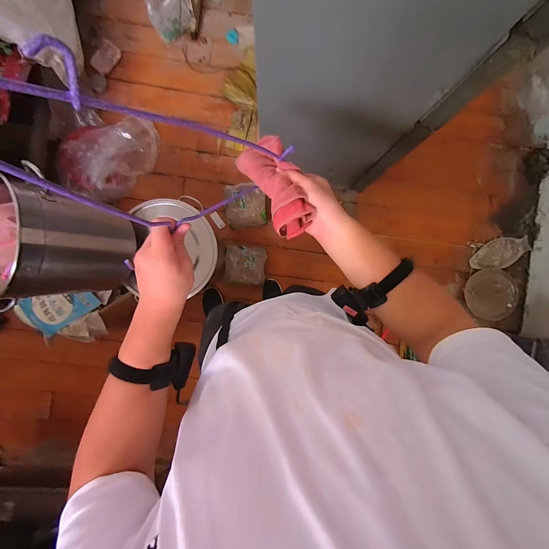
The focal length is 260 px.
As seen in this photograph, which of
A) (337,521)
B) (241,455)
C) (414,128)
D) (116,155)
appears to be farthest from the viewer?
(116,155)

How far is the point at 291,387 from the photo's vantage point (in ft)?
0.903

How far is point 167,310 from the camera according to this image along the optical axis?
0.361 metres

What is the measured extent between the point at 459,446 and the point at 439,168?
1.671 metres

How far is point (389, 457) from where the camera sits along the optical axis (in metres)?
0.187

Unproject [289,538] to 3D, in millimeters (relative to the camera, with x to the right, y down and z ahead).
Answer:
(9, 171, 168)

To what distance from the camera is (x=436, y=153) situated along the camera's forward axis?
1454 mm

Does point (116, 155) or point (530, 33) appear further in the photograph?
point (116, 155)

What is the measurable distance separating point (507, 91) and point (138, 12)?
2069 millimetres

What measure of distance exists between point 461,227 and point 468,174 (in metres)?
0.305

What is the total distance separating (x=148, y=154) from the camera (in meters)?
1.401

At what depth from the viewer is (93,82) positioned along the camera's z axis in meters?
1.323

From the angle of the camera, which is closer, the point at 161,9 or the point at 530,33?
the point at 530,33

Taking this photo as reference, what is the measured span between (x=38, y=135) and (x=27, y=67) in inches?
14.03

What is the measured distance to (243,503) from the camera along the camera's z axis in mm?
193

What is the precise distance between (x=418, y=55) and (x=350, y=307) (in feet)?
2.476

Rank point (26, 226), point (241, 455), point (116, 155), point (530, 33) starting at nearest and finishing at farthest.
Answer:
1. point (241, 455)
2. point (530, 33)
3. point (26, 226)
4. point (116, 155)

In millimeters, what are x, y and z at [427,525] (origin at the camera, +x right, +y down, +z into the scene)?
(91, 148, 153)

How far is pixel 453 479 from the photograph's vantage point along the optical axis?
16.7 centimetres

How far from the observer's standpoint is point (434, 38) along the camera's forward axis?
0.661m

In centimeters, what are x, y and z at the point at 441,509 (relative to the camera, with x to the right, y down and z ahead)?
(10.2, 14.3, 15.7)

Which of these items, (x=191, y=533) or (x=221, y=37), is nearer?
(x=191, y=533)

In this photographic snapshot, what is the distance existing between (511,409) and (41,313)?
1.429 meters
